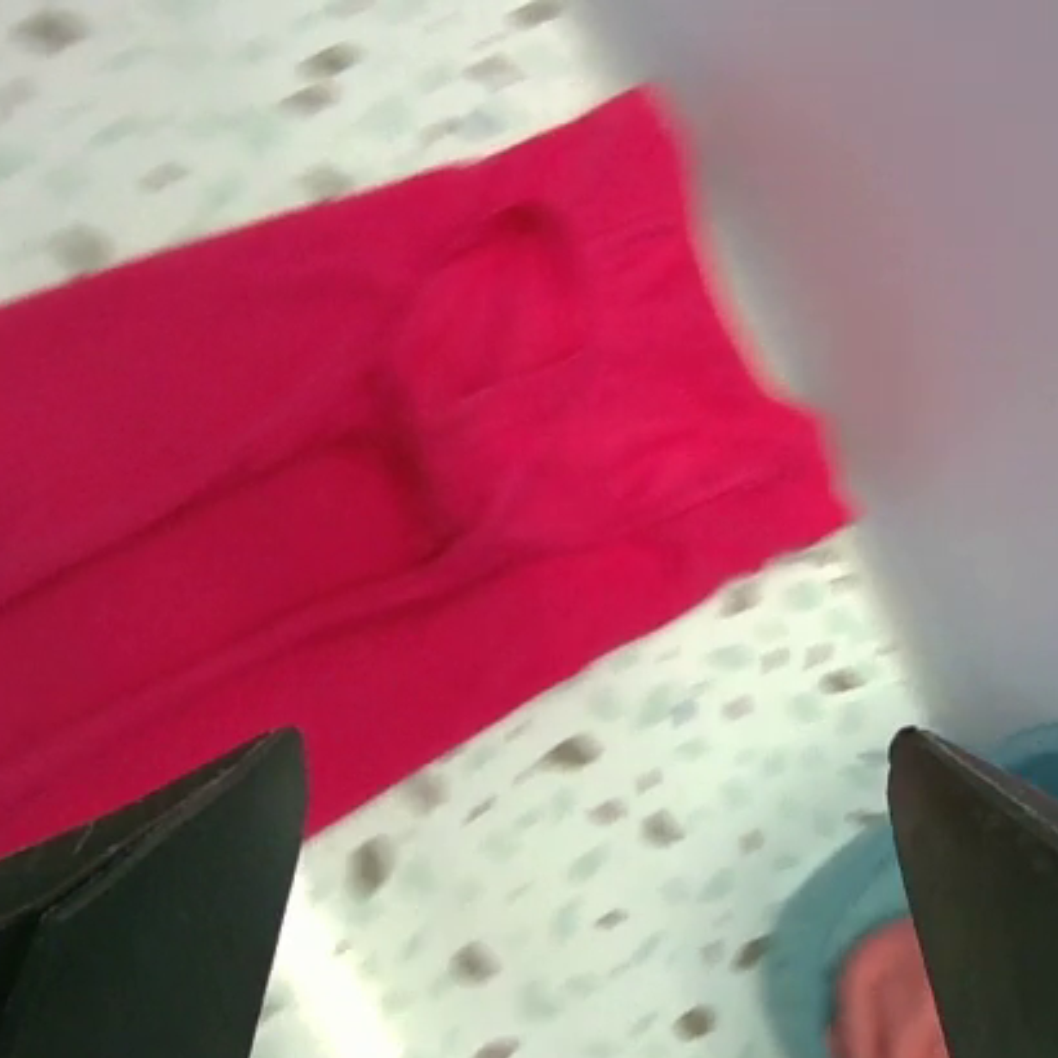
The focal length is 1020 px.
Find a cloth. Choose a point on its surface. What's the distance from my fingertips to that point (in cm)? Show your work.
Where the fingertips would meet: at (594, 757), depth ≈ 14.9 cm
Cloth: at (339, 470), depth ≈ 42.5 cm
Forward = object depth − fingertip depth = 42.5 − 14.9 = 27.6 cm
Right of the fingertips ≈ -10.9 cm
Down from the fingertips ≈ -8.7 cm
Straight-line distance = √(forward² + right² + down²) = √(27.6² + (-10.9)² + (-8.7)²) = 30.9 cm
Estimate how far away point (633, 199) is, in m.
0.508
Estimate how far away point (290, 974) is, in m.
0.395
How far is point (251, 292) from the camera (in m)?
0.417
